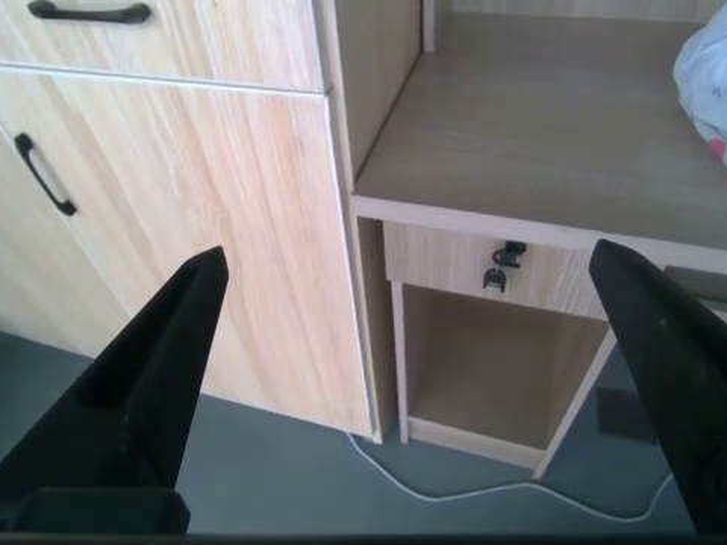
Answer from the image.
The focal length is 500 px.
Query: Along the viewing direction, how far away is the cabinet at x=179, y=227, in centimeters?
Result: ~63 centimeters
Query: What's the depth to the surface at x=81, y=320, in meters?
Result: ~0.95 meters
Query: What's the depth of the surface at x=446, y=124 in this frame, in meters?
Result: ~0.58 meters
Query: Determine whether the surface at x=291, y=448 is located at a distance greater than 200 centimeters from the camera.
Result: nope
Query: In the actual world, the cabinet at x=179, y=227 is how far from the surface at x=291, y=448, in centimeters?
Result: ~58 centimeters
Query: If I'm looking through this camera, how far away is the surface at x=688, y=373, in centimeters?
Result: ~9 centimeters
